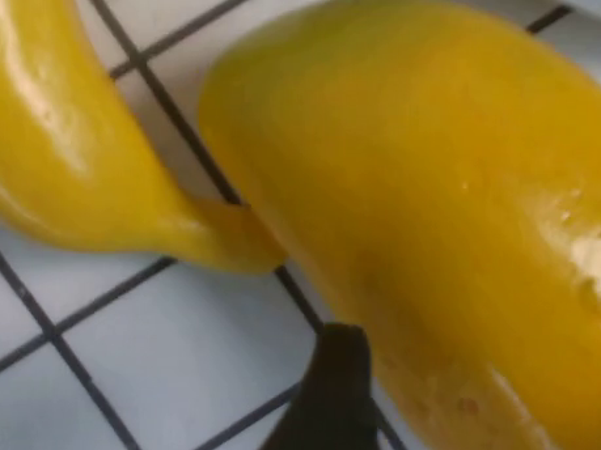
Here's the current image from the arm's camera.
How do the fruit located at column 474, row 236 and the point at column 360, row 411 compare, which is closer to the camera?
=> The point at column 360, row 411.
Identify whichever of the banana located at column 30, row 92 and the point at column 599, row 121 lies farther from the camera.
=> The banana located at column 30, row 92.
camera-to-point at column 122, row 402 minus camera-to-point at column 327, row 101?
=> 8.0 cm.
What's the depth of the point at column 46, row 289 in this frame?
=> 20.4 cm.
